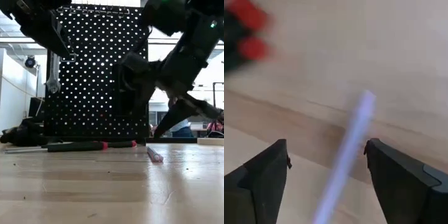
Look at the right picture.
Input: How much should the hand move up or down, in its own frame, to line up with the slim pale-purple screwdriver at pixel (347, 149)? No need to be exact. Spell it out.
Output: one centimetre down
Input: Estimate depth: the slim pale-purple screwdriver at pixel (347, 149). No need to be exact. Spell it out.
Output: thirteen centimetres
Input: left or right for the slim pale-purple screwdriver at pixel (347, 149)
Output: right
